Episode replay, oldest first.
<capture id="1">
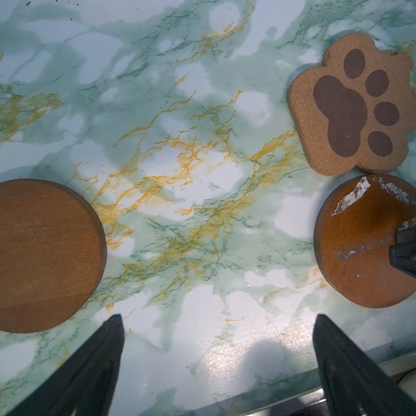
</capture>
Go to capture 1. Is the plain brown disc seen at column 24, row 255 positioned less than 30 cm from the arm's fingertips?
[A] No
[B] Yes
B

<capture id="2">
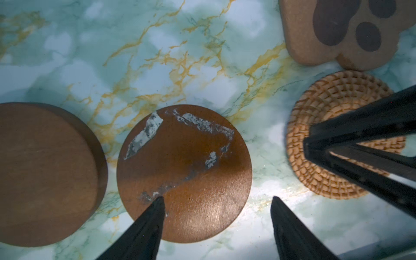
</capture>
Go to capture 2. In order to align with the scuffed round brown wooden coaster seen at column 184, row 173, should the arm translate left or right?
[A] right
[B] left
B

